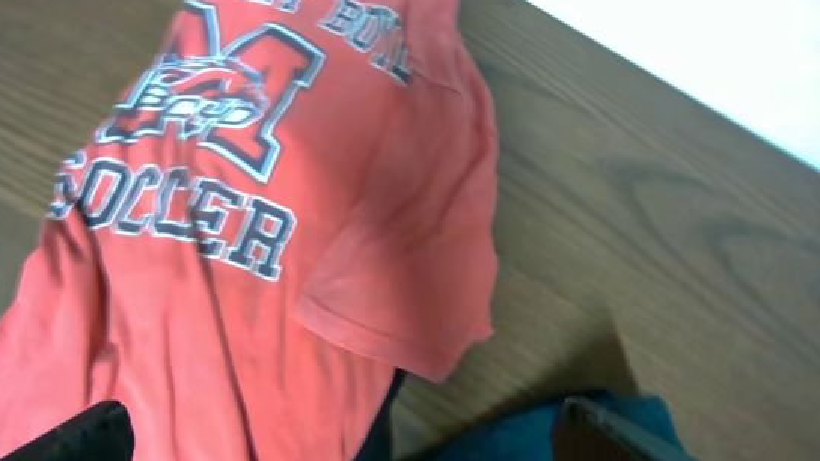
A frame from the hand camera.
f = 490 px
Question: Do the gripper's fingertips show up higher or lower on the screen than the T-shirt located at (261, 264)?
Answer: lower

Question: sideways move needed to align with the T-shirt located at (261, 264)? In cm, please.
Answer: 5.4cm left

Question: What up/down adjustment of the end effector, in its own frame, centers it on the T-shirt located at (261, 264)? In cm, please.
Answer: 7.4cm down

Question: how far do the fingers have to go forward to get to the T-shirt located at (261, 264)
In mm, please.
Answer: approximately 209mm

